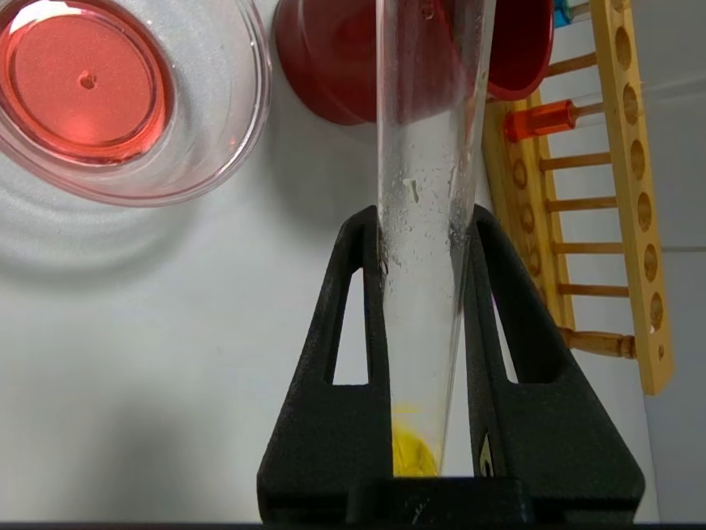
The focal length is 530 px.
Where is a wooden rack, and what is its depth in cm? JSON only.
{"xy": [520, 163], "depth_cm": 34.4}
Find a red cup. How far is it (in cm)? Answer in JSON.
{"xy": [326, 5], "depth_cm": 19.3}
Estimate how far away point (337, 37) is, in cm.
19.3
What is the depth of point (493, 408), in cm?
11.5
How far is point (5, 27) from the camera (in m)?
0.155
